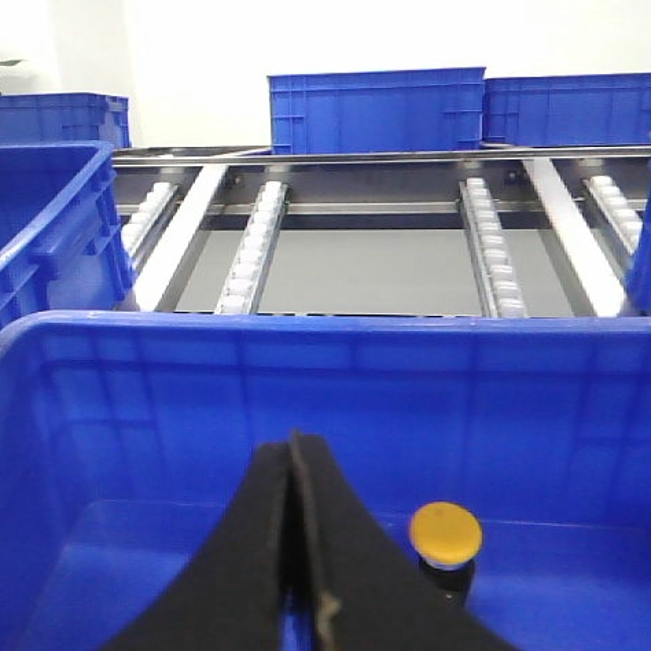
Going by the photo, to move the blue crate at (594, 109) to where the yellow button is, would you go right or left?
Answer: left
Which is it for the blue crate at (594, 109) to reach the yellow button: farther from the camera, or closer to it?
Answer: closer
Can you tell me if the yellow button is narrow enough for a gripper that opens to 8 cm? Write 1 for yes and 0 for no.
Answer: 1
